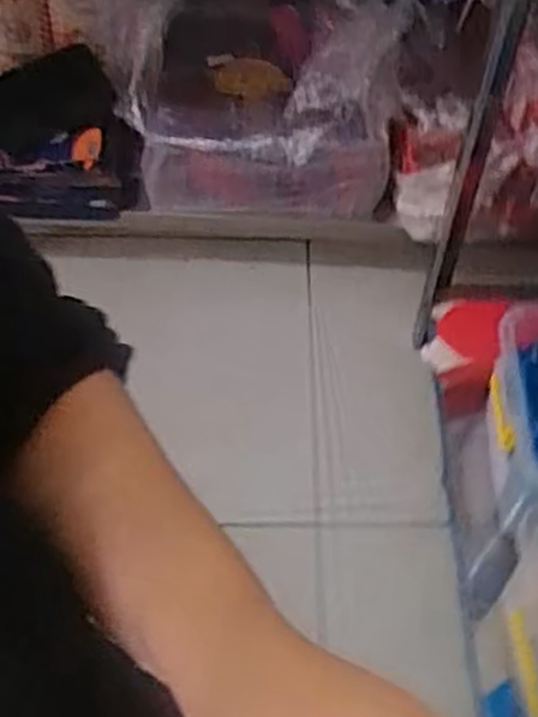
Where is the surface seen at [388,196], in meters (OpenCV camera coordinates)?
(0.215, -0.292, 1.594)

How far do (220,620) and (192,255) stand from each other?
1529 mm

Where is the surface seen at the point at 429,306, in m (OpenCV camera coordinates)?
(0.274, -0.089, 1.527)

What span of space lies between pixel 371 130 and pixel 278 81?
221 millimetres

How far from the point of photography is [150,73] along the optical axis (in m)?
1.508

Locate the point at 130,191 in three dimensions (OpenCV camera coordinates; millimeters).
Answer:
(-243, -293, 1562)

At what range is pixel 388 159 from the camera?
153.4cm

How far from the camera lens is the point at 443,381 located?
4.816ft

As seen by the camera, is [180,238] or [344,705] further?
[180,238]

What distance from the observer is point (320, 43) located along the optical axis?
145.0 cm

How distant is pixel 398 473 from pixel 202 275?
56.4 cm

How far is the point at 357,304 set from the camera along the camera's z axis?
1.669 m

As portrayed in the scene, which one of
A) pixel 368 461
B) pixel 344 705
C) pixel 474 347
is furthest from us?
pixel 368 461

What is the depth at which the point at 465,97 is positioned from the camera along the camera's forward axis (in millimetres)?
1549

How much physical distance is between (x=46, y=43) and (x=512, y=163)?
2.664ft

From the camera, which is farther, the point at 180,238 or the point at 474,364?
the point at 180,238

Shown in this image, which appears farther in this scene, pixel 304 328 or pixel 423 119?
pixel 304 328

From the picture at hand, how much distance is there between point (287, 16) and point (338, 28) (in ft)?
0.386

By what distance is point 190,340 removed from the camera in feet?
5.802

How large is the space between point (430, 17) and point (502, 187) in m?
0.312

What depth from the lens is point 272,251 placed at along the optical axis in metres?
1.785

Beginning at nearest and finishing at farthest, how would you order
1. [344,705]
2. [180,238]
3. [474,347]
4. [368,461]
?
[344,705] < [474,347] < [368,461] < [180,238]

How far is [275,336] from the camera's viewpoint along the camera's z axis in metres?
1.737
